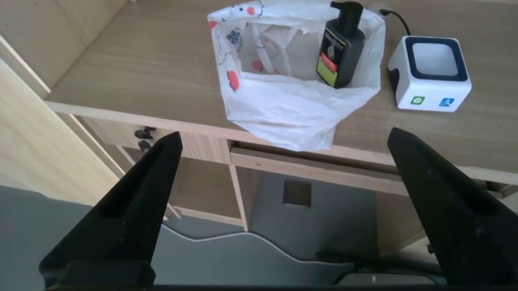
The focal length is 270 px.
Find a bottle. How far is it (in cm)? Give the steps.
Pixel: (344, 37)
Edges: (323, 40), (362, 48)
Size in the image = sqrt((362 - 323)**2 + (48 - 40)**2) = 40 px
Actual size ~ 6.1 cm
Depth = focal length * actual size / size in the image = 270 * 6.1 / 40 = 41.2 cm
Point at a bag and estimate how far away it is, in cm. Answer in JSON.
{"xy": [283, 104], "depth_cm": 34.7}
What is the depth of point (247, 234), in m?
1.03
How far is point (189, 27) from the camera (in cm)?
56.5
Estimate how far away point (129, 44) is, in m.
0.54
